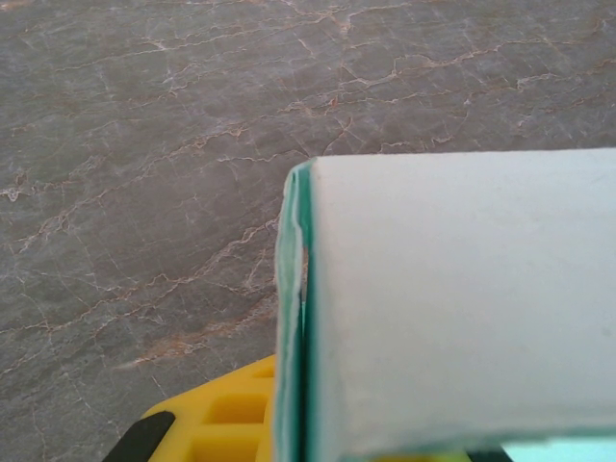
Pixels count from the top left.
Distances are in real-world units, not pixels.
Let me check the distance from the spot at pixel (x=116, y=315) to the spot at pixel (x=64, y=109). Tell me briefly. Just about 5.5 inches.
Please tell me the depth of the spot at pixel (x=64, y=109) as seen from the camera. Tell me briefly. Approximately 9.1 inches.
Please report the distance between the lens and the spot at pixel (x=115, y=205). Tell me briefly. Depth: 8.0 inches.
